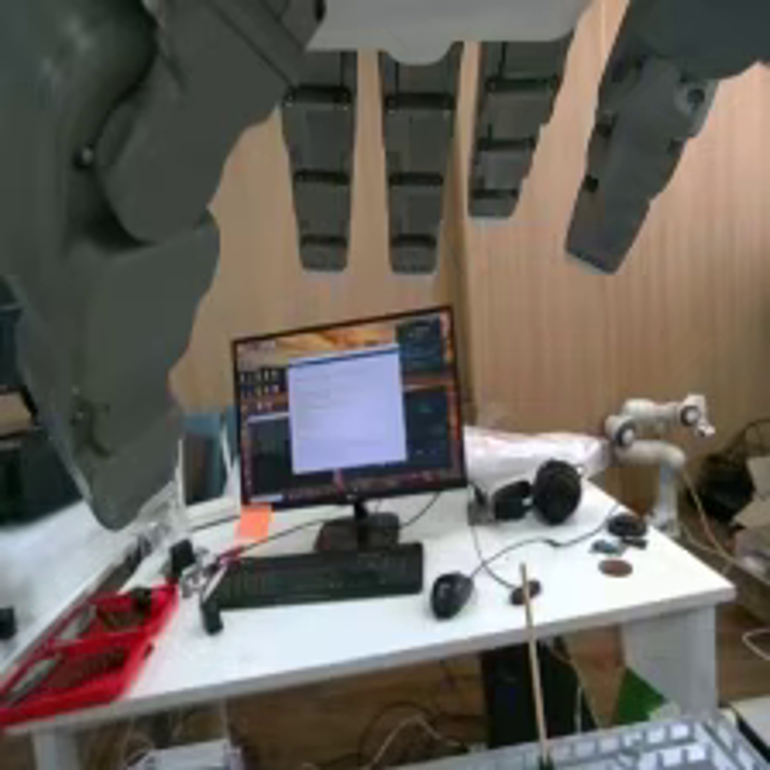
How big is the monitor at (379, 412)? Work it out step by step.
Real span ~ 52.1 cm
Edges: (239, 424), (459, 406)
Span in the image = sqrt((459 - 239)**2 + (424 - 406)**2) = 221 px
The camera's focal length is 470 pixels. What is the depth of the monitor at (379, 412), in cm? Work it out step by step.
Depth = focal length * real span / span in the image = 470 * 52.1 / 221 = 110.8 cm
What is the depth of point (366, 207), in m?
2.70
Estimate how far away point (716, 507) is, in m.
2.72
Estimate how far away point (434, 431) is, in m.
1.08
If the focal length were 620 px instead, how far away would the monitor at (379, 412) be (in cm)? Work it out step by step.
Depth = focal length * real span / span in the image = 620 * 52.1 / 221 = 146.2 cm
